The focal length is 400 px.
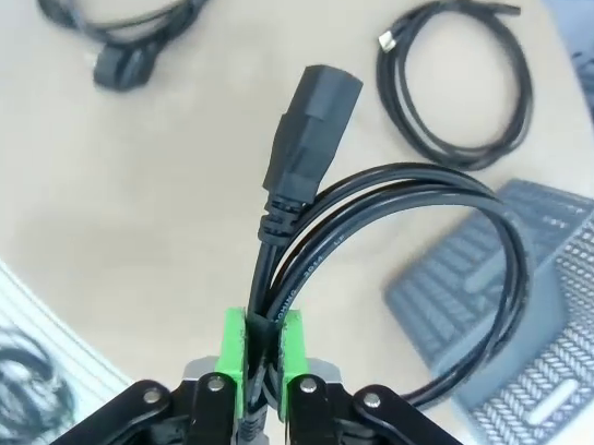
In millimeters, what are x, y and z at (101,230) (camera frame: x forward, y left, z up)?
(312, 167, -7)

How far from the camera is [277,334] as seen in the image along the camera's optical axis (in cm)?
13.8

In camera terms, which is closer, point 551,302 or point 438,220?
point 438,220

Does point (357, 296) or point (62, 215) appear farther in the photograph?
point (357, 296)

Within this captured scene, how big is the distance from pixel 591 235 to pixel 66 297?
0.513 meters

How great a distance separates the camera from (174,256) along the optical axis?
13.12 inches

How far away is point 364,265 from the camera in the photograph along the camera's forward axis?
0.374 m

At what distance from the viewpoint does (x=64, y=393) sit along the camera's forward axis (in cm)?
50.0

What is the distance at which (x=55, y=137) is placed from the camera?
279 mm

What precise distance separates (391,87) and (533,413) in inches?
17.72

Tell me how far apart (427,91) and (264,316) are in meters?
0.278

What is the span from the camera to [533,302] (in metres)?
0.444

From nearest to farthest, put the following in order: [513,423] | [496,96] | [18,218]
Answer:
[18,218] → [496,96] → [513,423]

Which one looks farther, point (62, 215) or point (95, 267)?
point (95, 267)

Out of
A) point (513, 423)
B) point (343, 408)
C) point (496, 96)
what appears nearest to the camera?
point (343, 408)

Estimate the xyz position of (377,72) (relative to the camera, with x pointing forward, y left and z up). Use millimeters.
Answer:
(317, -68, 127)

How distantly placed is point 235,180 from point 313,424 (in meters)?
0.258

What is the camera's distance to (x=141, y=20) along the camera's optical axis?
10.12 inches

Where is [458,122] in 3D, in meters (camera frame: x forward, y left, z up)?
(0.347, -0.152, 0.095)

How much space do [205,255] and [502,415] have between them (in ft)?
1.463

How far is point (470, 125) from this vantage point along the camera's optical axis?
13.80 inches

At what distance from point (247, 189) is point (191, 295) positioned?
11.0 centimetres

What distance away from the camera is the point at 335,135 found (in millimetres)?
120
